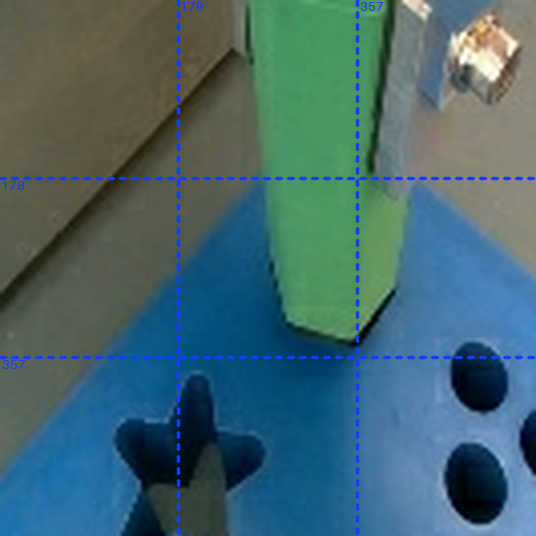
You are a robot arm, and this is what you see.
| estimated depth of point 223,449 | 21.2 cm. |
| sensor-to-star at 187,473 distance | 23.7 cm. |
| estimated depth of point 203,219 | 29.3 cm. |
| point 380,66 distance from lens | 12.0 cm. |
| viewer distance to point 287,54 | 12.2 cm. |
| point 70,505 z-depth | 19.6 cm. |
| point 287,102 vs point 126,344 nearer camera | Point 287,102. |
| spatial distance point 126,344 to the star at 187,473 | 4.6 cm. |
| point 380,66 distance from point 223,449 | 12.4 cm. |
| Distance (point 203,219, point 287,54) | 17.5 cm. |
